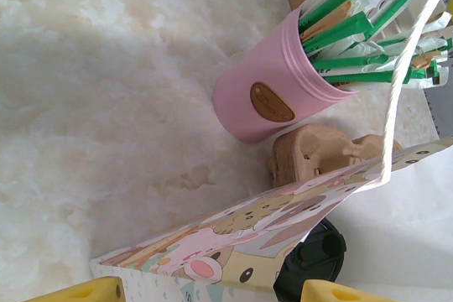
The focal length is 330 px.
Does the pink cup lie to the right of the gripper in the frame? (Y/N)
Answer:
Y
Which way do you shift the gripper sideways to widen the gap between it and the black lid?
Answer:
left
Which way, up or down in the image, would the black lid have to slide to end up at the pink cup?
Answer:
up
